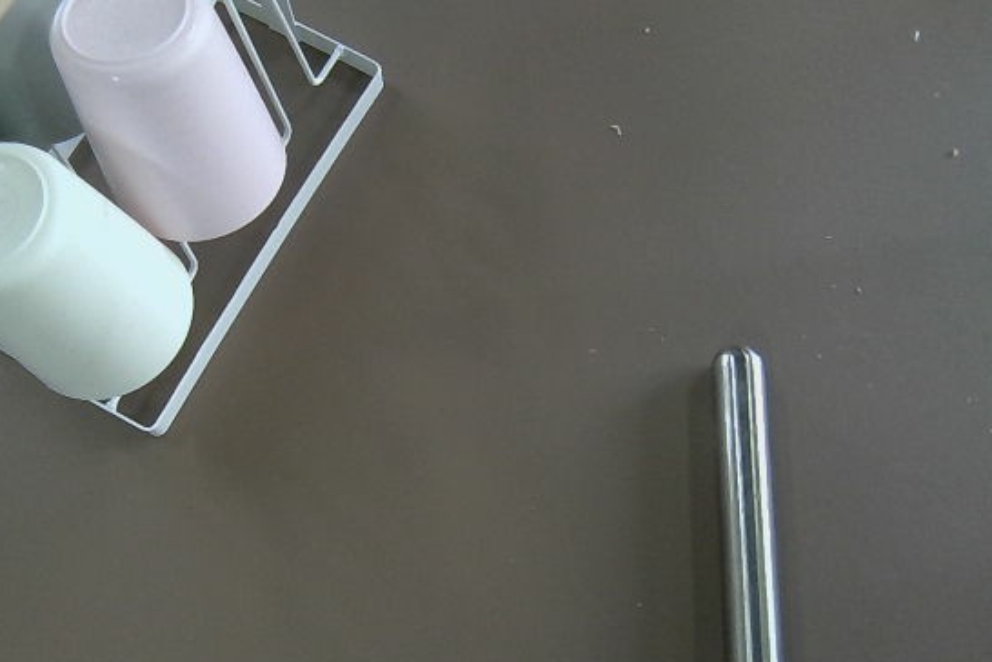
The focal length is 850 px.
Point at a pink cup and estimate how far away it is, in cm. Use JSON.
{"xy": [180, 128], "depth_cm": 30.3}
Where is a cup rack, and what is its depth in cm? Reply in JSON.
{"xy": [349, 79], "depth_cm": 46.3}
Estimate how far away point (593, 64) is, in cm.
46.2
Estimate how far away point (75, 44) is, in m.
0.29
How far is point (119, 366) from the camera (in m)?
0.32
